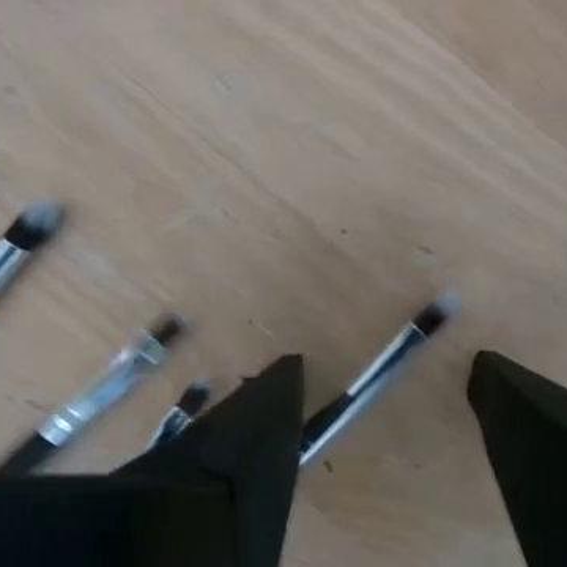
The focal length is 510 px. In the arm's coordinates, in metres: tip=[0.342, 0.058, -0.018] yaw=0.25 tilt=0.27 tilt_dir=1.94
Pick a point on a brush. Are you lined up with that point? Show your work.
Brush: pixel (32, 229)
Where the gripper would land: (387, 371)
Offset right in the picture ≈ -0.067 m
Offset up in the picture ≈ 0.030 m
Picture right, in the arm's axes = (cos(yaw), sin(yaw)) = (cos(0.25), sin(0.25)) = (0.969, 0.247)
Picture up, in the arm's axes = (-sin(yaw), cos(yaw)) = (-0.247, 0.969)
Move = offset right × picture right + offset up × picture up = -0.067 × (0.969, 0.247) + 0.030 × (-0.247, 0.969) = (-0.072, 0.013) m
Target = tip + move = (0.342, 0.058) + (-0.072, 0.013) = (0.270, 0.071) m
Length of the move = √((-0.072)² + 0.013²) = 0.073 m
Lined up (within 0.02 m)? 0.073 ≥ 0.02, so no
